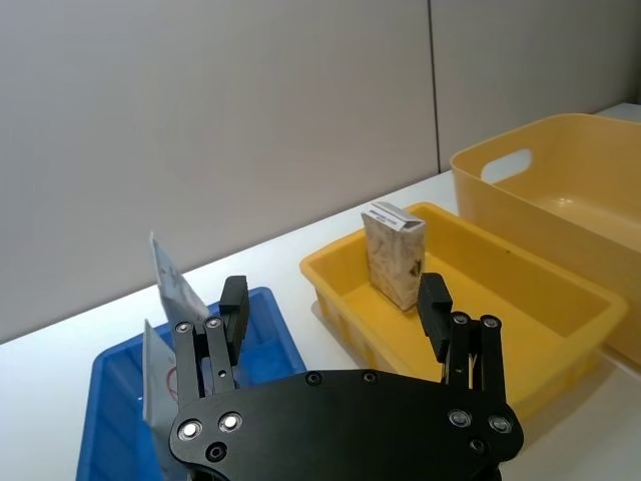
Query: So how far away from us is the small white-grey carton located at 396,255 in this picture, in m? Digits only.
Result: 0.418
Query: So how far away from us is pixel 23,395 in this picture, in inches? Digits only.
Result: 17.8
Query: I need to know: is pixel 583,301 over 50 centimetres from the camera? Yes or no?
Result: no
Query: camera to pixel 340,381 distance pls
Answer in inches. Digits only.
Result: 4.8
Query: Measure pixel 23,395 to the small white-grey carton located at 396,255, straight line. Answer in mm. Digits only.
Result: 455
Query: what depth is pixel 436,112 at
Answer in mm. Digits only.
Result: 668
